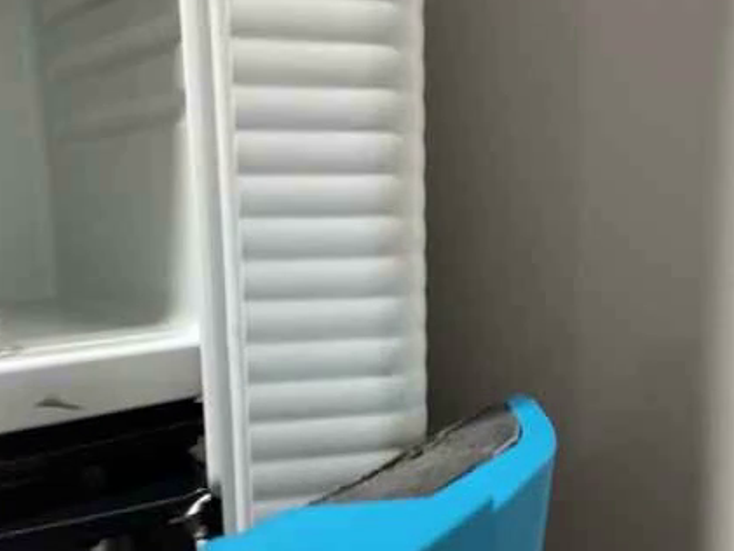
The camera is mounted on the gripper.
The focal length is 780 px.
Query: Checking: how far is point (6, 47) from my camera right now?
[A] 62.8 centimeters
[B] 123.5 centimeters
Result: [A]
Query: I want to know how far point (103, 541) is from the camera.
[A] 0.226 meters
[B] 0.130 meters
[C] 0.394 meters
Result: [C]
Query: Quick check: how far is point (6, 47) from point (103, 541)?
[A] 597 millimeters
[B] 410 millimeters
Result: [B]
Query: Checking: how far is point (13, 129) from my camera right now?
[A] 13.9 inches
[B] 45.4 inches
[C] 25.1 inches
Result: [C]
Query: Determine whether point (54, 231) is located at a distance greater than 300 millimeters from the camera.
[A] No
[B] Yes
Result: [B]
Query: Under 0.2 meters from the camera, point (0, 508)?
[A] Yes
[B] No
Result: [B]
